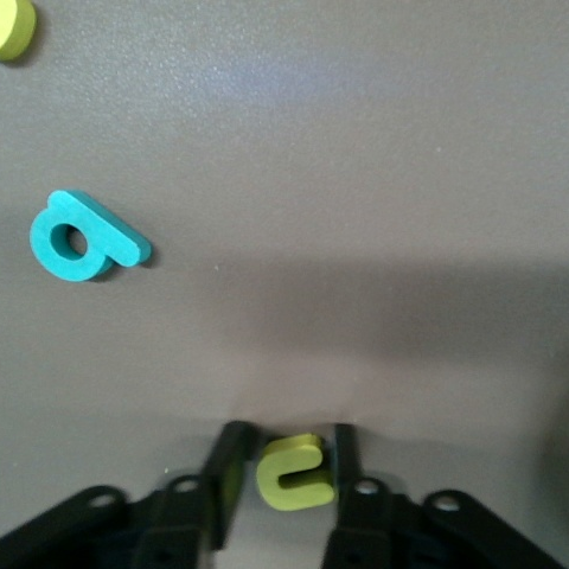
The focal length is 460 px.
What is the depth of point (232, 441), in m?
0.14
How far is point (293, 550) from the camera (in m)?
0.17
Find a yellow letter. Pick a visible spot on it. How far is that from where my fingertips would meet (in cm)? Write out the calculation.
Where the fingertips would meet: at (289, 453), depth ≈ 16.4 cm
Yellow letter: at (288, 488), depth ≈ 15.3 cm
Ahead = object depth - fingertip depth = 15.3 - 16.4 = -1.1 cm
Right of the fingertips ≈ 0.1 cm
Down from the fingertips ≈ 0.8 cm
Straight-line distance = sqrt(ahead^2 + right^2 + down^2) = sqrt((-1.1)^2 + 0.1^2 + 0.8^2) = 1.4 cm
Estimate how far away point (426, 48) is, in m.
0.13
